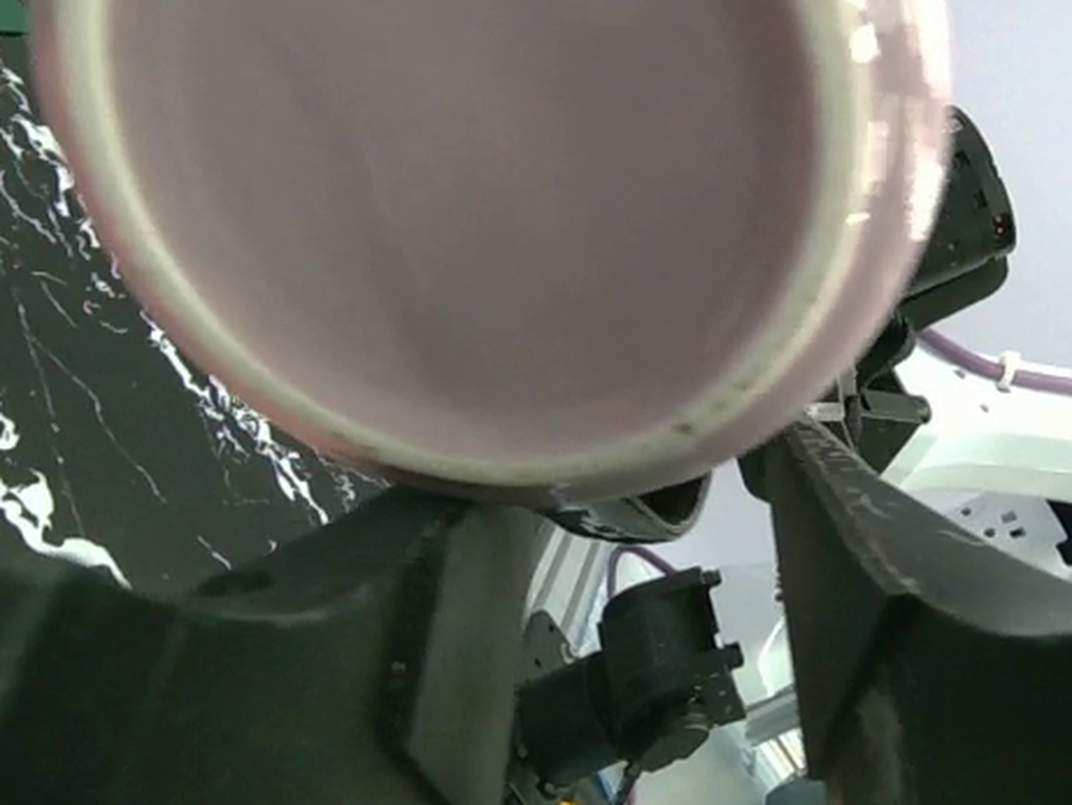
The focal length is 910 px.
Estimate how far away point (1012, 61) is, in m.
0.709
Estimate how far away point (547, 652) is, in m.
0.599
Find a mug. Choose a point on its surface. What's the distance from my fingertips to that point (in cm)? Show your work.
Where the fingertips would meet: pixel (654, 426), depth ≈ 14.9 cm
Mug: pixel (494, 84), depth ≈ 7.9 cm
Ahead = object depth - fingertip depth = 7.9 - 14.9 = -7.0 cm
Right of the fingertips ≈ -1.3 cm
Down from the fingertips ≈ -3.9 cm
Distance = √(ahead² + right² + down²) = √((-7.0)² + (-1.3)² + (-3.9)²) = 8.1 cm
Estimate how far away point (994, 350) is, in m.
0.772
